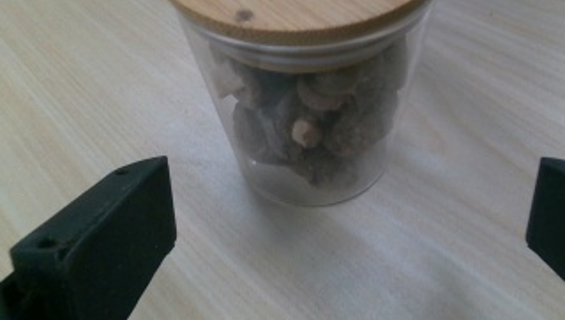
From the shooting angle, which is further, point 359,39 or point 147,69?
point 147,69

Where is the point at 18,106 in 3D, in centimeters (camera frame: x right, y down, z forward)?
(-11.7, -2.4, 17.9)

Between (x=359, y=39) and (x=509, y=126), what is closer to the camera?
(x=359, y=39)

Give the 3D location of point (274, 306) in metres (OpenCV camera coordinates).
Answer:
(-0.002, 0.048, 0.127)

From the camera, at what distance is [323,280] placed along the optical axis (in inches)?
5.09

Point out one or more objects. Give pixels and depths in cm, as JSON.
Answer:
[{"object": "jar", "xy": [309, 85], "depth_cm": 8.4}, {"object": "table", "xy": [55, 68], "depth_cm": 18.9}]

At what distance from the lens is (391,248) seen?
0.132 metres

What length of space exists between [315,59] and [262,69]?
1.2 centimetres

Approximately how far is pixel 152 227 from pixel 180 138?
83mm

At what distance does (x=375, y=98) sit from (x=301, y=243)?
0.063m

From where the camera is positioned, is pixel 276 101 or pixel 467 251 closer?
pixel 276 101

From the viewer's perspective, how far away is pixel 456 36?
177 millimetres

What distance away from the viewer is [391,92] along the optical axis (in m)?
0.099

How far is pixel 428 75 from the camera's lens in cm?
16.7

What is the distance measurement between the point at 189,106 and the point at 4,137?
0.079 metres

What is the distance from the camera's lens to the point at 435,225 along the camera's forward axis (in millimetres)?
134

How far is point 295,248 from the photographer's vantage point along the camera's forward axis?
13.6cm

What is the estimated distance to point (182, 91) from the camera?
175mm
